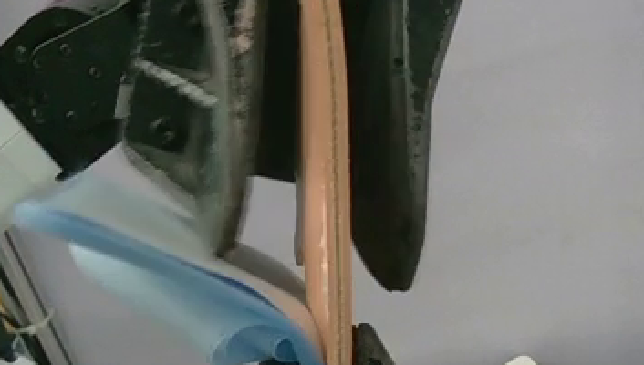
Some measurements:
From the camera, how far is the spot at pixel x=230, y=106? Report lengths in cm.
16.1 cm, roughly.
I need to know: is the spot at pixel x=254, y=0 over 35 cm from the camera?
no
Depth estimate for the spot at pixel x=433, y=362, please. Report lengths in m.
The depth is 0.773 m.
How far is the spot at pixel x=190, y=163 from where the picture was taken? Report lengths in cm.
Maybe 17.0 cm.
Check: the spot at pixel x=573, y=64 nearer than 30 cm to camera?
no
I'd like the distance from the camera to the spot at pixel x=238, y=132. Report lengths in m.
The depth is 0.157 m.
